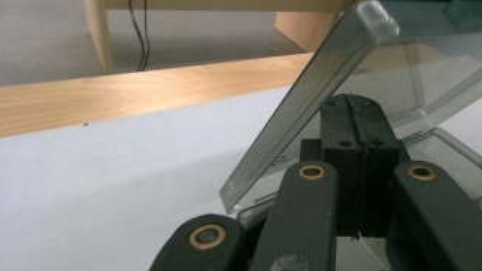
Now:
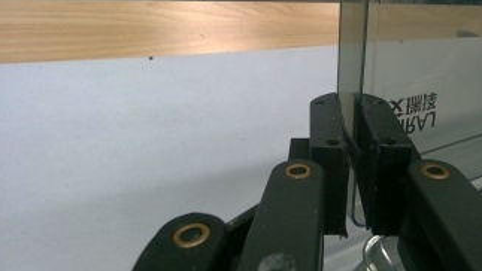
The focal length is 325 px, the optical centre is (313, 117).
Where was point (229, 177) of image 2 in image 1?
[150, 202]
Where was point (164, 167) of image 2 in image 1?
[99, 201]
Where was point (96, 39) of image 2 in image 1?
[38, 115]
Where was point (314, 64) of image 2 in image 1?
[221, 112]
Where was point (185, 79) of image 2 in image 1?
[115, 137]
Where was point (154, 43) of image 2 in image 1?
[89, 113]
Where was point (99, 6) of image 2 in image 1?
[39, 88]
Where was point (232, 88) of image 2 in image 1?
[153, 138]
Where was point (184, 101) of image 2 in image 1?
[114, 153]
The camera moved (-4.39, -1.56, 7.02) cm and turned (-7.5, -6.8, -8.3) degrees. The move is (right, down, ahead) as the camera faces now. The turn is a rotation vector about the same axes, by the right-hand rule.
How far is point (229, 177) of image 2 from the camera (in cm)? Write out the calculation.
In image 1: (150, 202)
Lens distortion: small
Without the rotation = (150, 202) rotated by (7.5, 6.8, 8.3) degrees = (192, 135)
Parallax in y = 135 - 177 = -42 px
Pixels from centre = 135 - 117 = 18 px
Depth = (focal length × move down - pixels from centre × move ahead) / parallax = (325 × (-1.56) - 18 × 7.02) / (-42) = (-507 - 126.36) / (-42) = -633.36 / (-42) = 15.1 cm
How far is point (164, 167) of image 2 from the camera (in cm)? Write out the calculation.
In image 1: (99, 201)
Lens distortion: small
Without the rotation = (99, 201) rotated by (7.5, 6.8, 8.3) degrees = (148, 127)
Parallax in y = 127 - 167 = -40 px
Pixels from centre = 127 - 117 = 10 px
Depth = (focal length × move down - pixels from centre × move ahead) / parallax = (325 × (-1.56) - 10 × 7.02) / (-40) = (-507 - 70.2) / (-40) = -577.2 / (-40) = 14.4 cm
